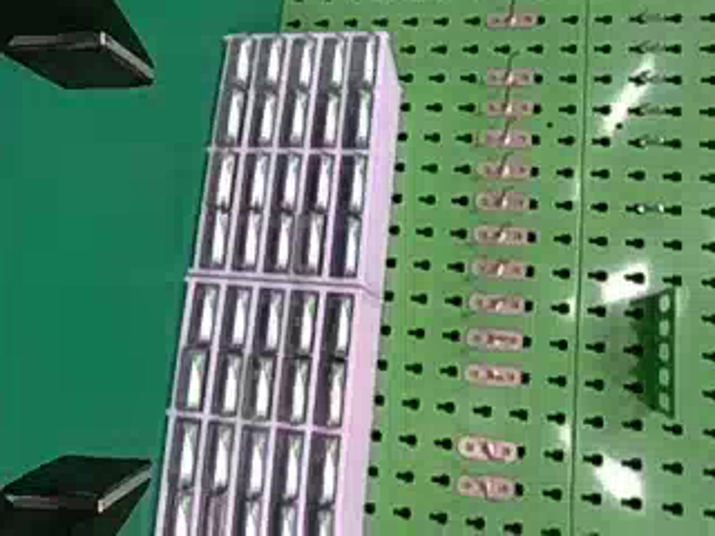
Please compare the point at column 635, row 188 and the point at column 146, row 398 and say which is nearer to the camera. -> The point at column 146, row 398.
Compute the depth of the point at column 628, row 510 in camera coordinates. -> 23.2 inches.
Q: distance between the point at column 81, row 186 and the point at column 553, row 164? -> 23.3 inches.
